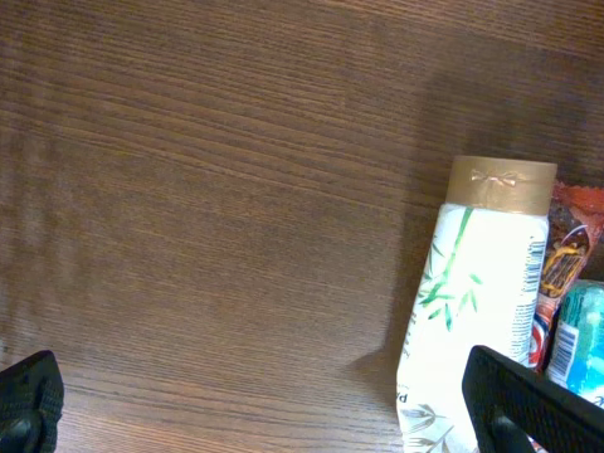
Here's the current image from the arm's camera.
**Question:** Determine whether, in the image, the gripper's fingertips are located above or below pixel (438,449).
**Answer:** above

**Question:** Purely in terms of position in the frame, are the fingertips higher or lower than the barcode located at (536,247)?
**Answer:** lower

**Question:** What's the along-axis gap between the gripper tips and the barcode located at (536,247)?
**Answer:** 10.2 centimetres

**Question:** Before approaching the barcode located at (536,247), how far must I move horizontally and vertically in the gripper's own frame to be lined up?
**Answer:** right by 13.2 centimetres, down by 2.3 centimetres

